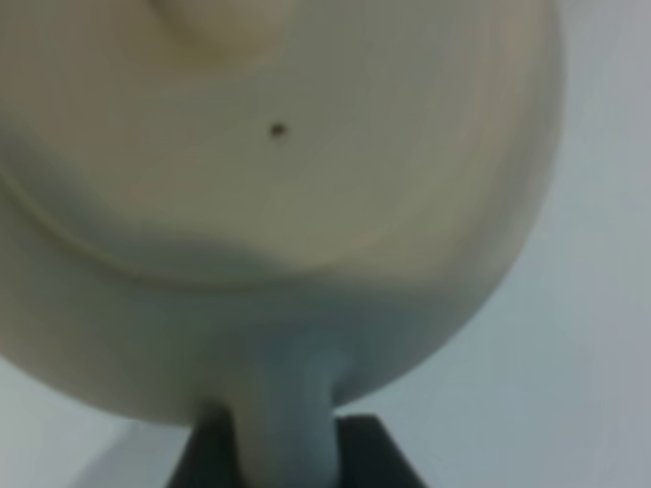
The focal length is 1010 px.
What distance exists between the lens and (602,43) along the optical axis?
19.52 inches

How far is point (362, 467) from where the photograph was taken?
0.103 m

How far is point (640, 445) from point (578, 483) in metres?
0.031

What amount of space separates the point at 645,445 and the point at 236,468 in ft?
1.268

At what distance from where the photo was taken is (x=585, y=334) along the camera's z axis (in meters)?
0.467

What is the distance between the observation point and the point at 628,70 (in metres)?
0.491

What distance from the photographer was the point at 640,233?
0.473 metres

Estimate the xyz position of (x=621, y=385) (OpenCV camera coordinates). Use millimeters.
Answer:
(129, 62, 461)

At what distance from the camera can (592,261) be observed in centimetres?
47.3

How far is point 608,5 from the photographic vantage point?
0.498m

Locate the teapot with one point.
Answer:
(215,93)

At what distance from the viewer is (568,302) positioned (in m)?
0.471

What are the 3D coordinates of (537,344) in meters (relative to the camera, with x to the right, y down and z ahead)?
(0.095, 0.045, 0.469)

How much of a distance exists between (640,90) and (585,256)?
0.084 metres
